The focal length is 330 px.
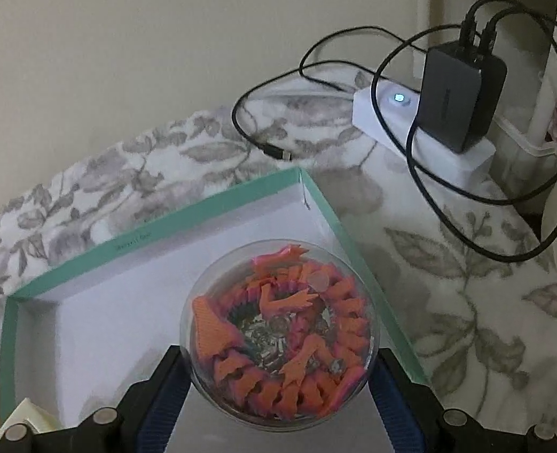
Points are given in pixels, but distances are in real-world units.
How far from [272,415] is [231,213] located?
0.13 m

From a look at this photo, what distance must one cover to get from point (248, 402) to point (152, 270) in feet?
0.44

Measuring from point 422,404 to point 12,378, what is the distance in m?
0.23

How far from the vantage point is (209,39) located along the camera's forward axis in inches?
12.05

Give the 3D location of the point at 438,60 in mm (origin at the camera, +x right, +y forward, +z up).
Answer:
(92, 158, 100)

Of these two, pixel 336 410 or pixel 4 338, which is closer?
pixel 336 410

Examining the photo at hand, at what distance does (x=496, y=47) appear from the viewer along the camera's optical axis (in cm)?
36.3

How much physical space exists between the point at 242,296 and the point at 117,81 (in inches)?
12.54

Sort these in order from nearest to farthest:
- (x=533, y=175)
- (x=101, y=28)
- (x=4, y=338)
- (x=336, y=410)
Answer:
(x=336, y=410)
(x=4, y=338)
(x=533, y=175)
(x=101, y=28)

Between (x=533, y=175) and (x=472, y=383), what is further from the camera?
(x=533, y=175)

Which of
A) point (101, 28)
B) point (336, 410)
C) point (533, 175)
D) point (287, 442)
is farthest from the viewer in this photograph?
point (101, 28)

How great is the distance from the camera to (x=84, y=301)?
0.19 metres

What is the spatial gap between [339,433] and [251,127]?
0.25 meters

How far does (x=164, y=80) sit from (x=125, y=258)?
22.6 centimetres

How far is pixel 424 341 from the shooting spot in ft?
0.49

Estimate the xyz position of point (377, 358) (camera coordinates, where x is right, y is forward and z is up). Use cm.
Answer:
(3.3, 9.8, -4.2)

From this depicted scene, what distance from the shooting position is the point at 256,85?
35.9 centimetres

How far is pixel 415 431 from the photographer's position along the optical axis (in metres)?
0.07

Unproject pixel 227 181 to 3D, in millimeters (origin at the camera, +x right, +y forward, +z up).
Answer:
(-37, 239, 34)

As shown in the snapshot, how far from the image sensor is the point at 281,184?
19.9cm

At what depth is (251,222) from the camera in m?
0.21

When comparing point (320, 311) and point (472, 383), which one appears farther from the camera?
point (472, 383)

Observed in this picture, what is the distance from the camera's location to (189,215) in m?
0.19
